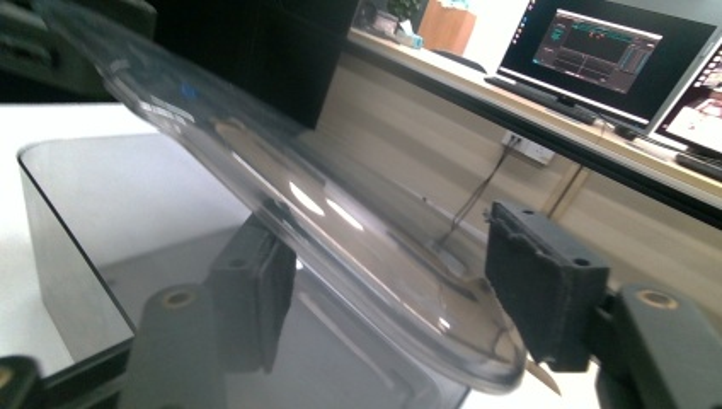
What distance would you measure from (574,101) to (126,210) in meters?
1.62

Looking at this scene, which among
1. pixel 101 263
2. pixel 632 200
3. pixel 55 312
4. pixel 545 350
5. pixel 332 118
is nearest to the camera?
pixel 545 350

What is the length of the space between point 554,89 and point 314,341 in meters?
1.58

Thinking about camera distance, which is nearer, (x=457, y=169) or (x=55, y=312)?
(x=55, y=312)

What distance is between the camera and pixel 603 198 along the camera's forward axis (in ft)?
3.89

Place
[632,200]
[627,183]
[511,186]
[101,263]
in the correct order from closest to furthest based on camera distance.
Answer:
[101,263] < [627,183] < [632,200] < [511,186]

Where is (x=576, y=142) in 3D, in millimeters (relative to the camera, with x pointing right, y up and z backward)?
(516, 147, -878)

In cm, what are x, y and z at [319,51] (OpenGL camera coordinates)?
(-14.0, 51.6, -125.6)

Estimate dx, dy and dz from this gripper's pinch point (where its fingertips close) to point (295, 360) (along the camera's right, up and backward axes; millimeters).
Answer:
(-51, -95, -127)

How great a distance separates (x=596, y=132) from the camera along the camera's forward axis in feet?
3.94

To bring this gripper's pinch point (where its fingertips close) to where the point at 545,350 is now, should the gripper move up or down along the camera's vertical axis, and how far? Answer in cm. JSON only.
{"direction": "down", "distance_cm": 2.1}

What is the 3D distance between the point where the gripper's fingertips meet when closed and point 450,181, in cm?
139.9

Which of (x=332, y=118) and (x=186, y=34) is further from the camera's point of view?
(x=332, y=118)

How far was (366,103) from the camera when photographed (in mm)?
1600

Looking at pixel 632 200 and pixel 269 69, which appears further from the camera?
pixel 269 69

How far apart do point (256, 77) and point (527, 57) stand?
3.628ft

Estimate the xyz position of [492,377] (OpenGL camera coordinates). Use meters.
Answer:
(0.026, -0.034, -0.073)

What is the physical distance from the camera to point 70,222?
22.0cm

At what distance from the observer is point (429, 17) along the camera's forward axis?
3.73 m

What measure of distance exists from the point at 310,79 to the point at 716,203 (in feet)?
3.79

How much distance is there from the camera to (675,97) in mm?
1265

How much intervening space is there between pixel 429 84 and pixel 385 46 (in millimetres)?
503

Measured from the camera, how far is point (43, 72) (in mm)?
151

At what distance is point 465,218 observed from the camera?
1.46 metres

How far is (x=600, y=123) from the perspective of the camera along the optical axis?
1.35 m

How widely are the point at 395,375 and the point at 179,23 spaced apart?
4.365ft

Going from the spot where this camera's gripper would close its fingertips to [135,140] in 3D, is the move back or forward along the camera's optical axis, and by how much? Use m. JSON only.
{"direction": "forward", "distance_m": 0.113}
